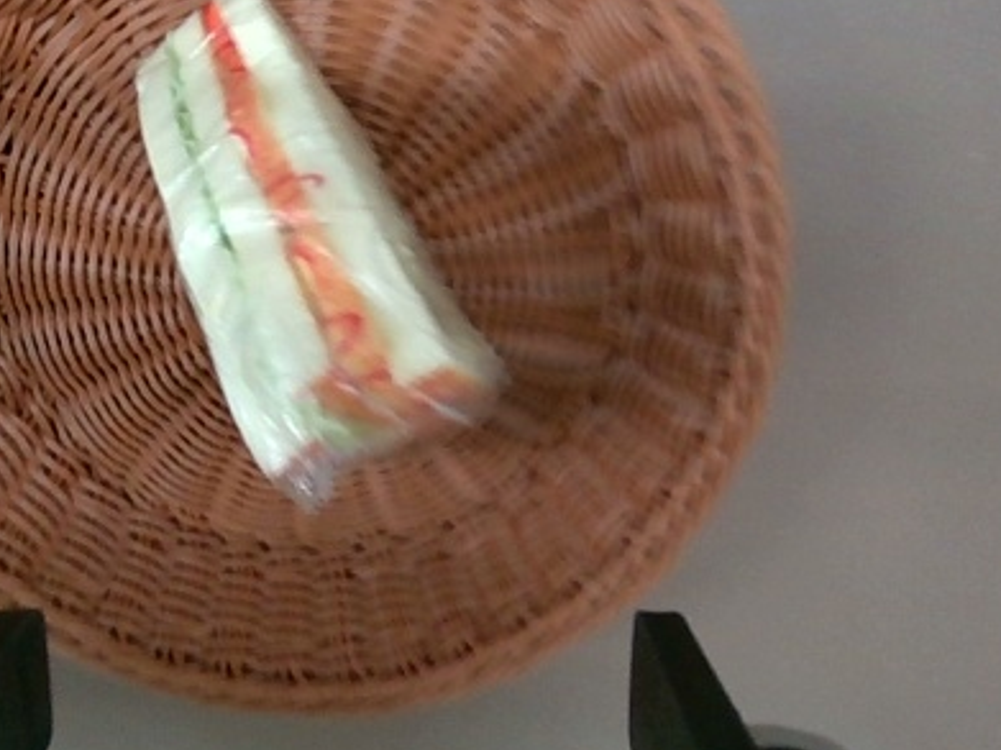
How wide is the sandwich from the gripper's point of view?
That'd be about 2.2 in.

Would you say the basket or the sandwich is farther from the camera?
The basket, I'd say.

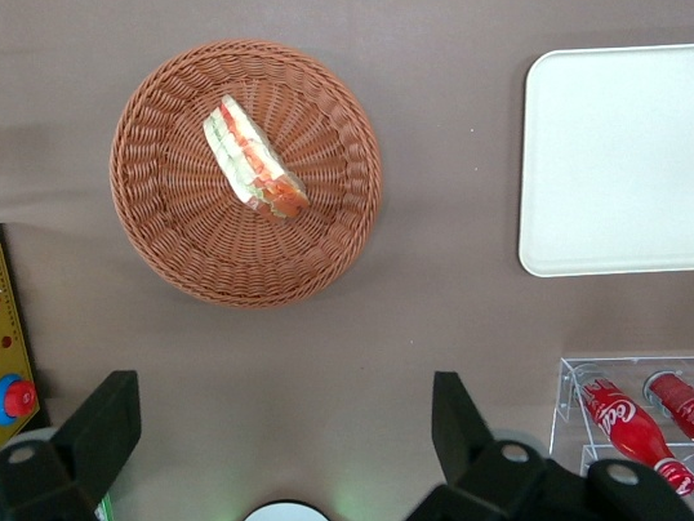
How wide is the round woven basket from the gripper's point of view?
That'd be about 11.5 in.

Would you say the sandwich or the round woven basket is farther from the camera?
The round woven basket, I'd say.

